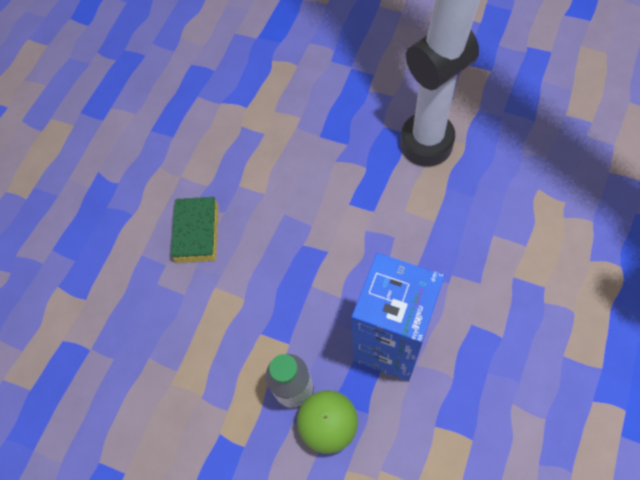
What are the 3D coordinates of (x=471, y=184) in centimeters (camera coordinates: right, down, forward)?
(21.9, -8.0, 89.6)

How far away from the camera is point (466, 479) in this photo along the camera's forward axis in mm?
734

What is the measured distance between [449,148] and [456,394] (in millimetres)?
344

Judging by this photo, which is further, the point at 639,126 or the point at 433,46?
the point at 639,126

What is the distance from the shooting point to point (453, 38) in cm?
68.5

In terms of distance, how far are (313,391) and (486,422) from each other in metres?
0.217

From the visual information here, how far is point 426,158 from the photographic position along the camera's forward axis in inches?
34.99

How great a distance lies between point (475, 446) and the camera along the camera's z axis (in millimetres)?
749

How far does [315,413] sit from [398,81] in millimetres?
540

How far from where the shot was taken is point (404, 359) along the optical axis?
696mm

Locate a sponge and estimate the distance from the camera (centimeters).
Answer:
(195, 230), 86.3 centimeters

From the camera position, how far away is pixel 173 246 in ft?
2.806

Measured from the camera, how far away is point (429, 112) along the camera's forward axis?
818mm

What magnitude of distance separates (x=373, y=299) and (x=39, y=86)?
719mm

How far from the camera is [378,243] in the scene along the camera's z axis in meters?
0.867

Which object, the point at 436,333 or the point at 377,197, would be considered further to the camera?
the point at 377,197

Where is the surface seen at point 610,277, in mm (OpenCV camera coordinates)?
(388, 50, 826)

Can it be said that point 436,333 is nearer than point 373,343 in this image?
No
